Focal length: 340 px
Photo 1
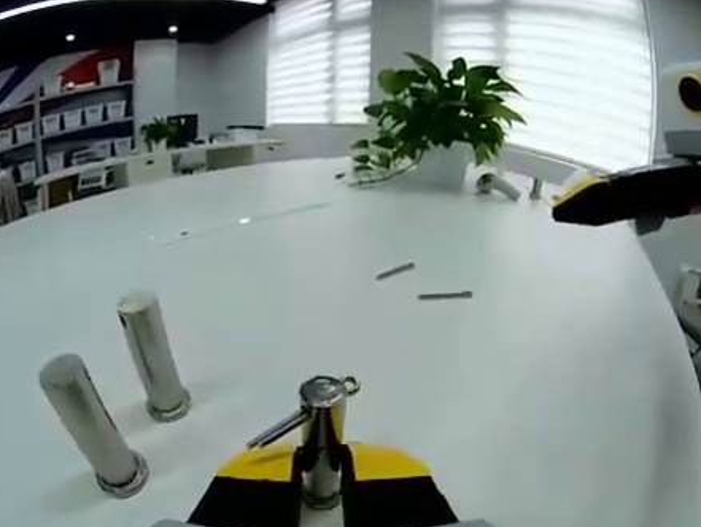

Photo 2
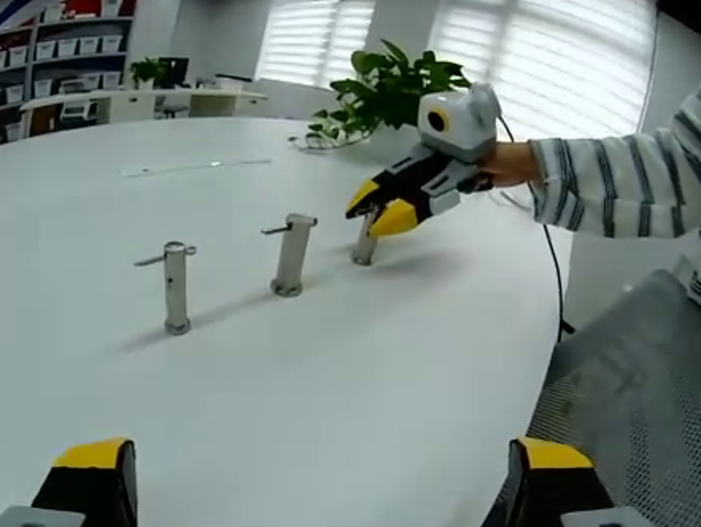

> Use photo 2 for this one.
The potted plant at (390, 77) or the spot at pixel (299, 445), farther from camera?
Of the pair the potted plant at (390, 77) and the spot at pixel (299, 445), the one farther out is the potted plant at (390, 77).
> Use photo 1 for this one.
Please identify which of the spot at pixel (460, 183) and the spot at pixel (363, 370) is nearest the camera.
Depth-wise, of the spot at pixel (460, 183) and the spot at pixel (363, 370), the nearer is the spot at pixel (363, 370).
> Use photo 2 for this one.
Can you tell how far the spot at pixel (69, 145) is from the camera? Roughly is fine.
Relative to the camera, the spot at pixel (69, 145) sits at a depth of 0.5 meters.
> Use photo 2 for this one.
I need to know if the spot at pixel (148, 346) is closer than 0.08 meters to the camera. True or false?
false
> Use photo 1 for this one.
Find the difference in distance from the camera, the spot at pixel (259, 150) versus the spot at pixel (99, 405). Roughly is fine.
Measured from the camera, the spot at pixel (259, 150) sits behind the spot at pixel (99, 405) by 2.9 meters.
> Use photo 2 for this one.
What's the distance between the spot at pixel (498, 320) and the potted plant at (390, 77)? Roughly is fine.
The actual distance between the spot at pixel (498, 320) and the potted plant at (390, 77) is close to 0.8 meters.
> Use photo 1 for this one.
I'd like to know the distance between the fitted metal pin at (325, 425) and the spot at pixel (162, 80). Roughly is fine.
The distance from the fitted metal pin at (325, 425) to the spot at pixel (162, 80) is 5.5 meters.
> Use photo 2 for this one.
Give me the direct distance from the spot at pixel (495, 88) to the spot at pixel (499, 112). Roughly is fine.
The real-world distance between the spot at pixel (495, 88) and the spot at pixel (499, 112) is approximately 2.3 meters.
